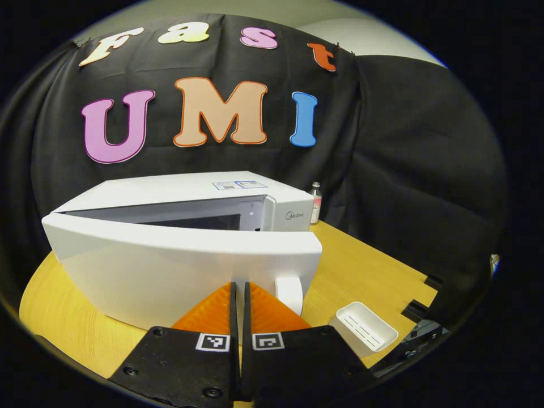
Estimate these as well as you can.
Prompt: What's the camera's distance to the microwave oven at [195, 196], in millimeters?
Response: It's roughly 214 mm from the lens.

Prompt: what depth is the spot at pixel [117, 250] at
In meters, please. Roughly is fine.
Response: Roughly 0.10 m from the viewpoint.

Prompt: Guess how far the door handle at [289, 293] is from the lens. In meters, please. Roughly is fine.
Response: The depth is 0.13 m.

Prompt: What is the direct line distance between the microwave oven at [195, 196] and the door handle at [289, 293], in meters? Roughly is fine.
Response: Around 0.17 m, point to point.

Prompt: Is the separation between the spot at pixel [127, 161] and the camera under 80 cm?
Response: yes

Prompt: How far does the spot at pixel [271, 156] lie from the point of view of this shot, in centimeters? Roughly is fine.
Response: Estimated at 67 cm.

